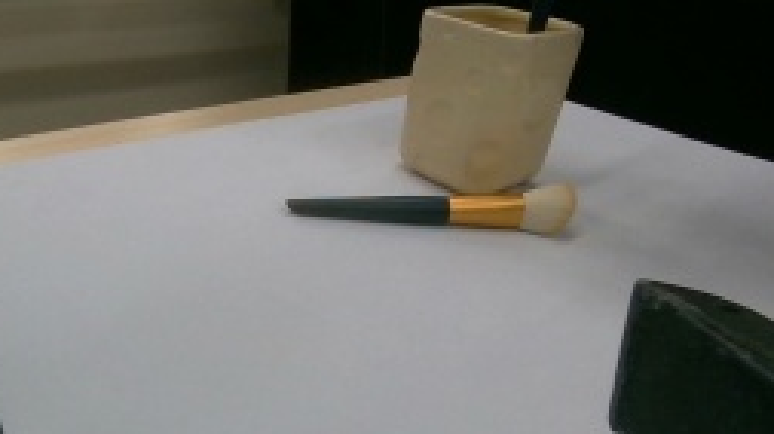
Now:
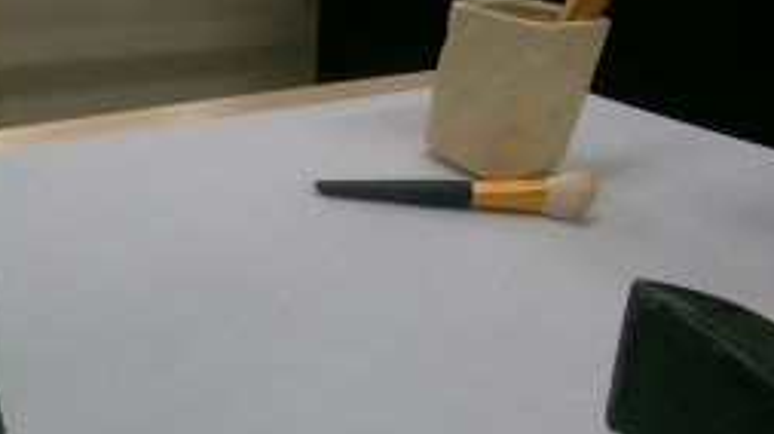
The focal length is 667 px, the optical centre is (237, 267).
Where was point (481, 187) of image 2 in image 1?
[458, 203]
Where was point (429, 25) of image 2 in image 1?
[401, 28]
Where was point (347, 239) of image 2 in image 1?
[321, 263]
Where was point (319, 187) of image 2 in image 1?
[292, 206]
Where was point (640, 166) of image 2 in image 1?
[617, 175]
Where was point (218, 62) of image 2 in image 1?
[189, 67]
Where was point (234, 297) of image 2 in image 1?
[202, 331]
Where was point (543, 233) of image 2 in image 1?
[522, 250]
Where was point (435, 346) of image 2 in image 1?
[416, 380]
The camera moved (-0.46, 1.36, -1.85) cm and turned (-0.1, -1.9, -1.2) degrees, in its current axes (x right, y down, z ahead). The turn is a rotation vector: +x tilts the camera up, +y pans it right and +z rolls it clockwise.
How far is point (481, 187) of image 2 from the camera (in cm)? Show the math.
Same point in image 1: (458, 203)
Lens distortion: small
Without the rotation = (458, 203) rotated by (0.1, 1.9, 1.2) degrees = (484, 206)
Parallax in y = 206 - 187 = 19 px
Pixels from centre = 206 - 267 = -61 px
Depth = (focal length * move down - pixels from centre * move ahead) / parallax = (667 * 1.36 - (-61) * (-1.85)) / 19 = (907.12 - 112.85) / 19 = 794.27 / 19 = 41.8 cm
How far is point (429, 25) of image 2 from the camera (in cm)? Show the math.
Same point in image 1: (401, 28)
Lens distortion: small
Without the rotation = (401, 28) rotated by (0.1, 1.9, 1.2) degrees = (430, 28)
Parallax in y = 28 - 25 = 3 px, too small to triangulate
Depth ~ 143.3 cm
